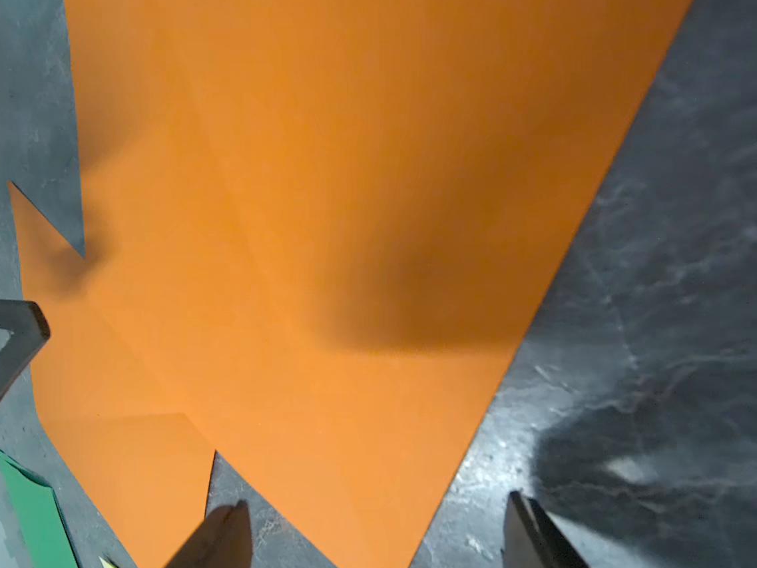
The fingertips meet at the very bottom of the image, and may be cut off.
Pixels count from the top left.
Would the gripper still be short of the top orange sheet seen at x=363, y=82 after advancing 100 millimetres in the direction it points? No.
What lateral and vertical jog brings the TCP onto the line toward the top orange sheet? 2 millimetres to the left, 82 millimetres up.
